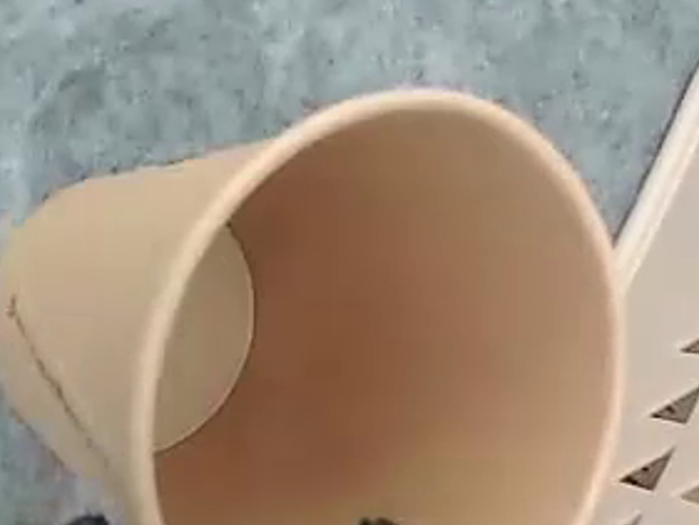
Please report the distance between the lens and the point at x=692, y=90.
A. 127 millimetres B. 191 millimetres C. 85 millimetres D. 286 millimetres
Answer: D
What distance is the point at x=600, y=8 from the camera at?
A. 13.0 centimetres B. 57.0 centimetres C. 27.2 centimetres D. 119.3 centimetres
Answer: C
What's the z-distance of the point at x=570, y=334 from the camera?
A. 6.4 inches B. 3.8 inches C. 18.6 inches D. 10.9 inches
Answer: A
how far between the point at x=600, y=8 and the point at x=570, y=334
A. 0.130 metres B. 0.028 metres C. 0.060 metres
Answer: A
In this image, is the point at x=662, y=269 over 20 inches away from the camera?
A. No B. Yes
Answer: A
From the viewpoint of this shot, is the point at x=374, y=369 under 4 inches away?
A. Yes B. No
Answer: B
